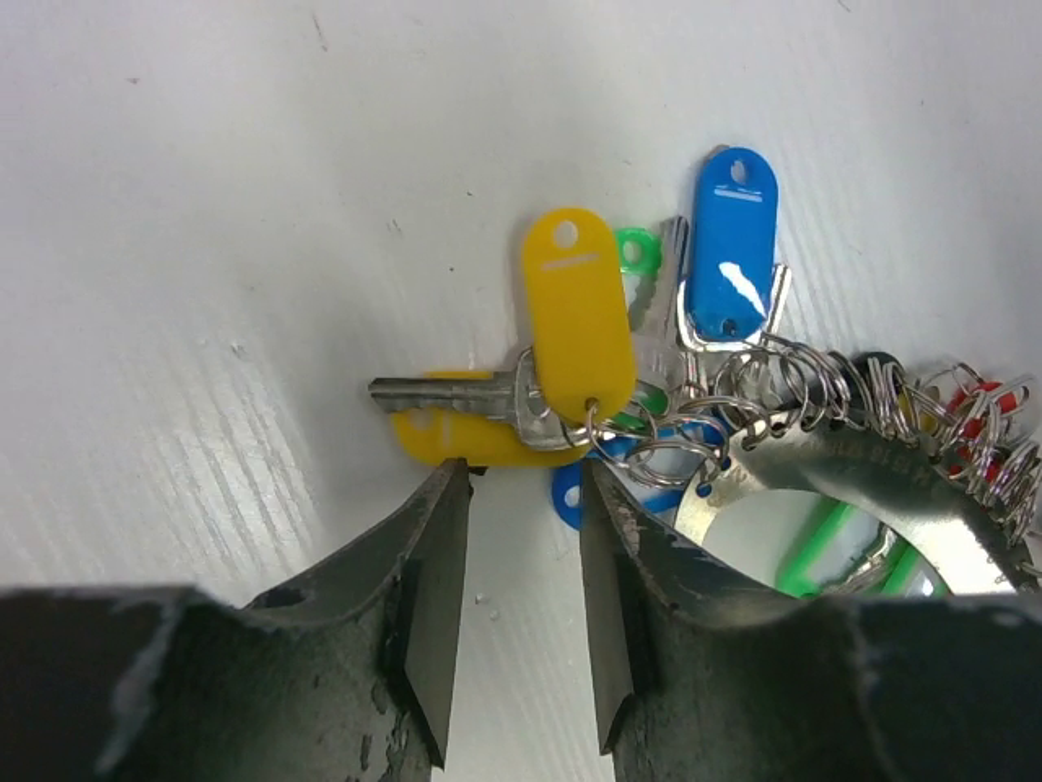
If the items were numbered upward starting from the bottom of the picture, which of the yellow segment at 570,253 or the small silver key at 508,398 gets the larger number?

the yellow segment

If you spun the picture half a turn, which of the small silver key at 508,398 or the yellow segment would sit higher in the frame?

the small silver key

